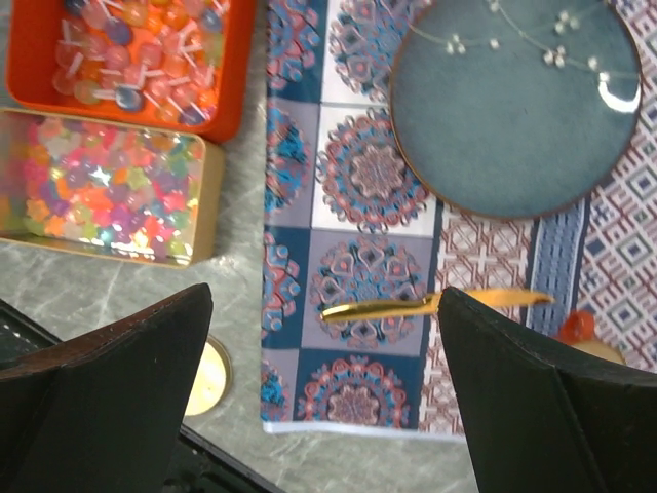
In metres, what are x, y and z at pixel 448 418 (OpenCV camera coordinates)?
(0.109, 0.170, 0.392)

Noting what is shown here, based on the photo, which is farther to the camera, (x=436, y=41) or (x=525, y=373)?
(x=436, y=41)

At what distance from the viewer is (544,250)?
0.375 metres

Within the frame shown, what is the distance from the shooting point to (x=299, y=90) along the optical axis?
0.372 m

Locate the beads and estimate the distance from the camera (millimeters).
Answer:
(103, 185), 381 millimeters

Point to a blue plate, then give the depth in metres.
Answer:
(513, 103), 0.357 metres

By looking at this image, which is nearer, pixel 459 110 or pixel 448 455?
pixel 459 110

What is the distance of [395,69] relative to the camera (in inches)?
13.60

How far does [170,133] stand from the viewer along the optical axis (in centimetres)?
33.8

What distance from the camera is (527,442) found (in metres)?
0.077

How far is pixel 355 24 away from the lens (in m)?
0.367

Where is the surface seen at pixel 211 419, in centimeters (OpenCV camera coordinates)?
(-12.6, 17.7, 40.7)

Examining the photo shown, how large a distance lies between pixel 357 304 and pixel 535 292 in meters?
0.167

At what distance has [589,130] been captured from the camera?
34.9 cm

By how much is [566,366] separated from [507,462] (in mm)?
27

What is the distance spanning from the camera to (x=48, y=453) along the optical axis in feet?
0.227

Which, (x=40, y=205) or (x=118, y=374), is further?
(x=40, y=205)
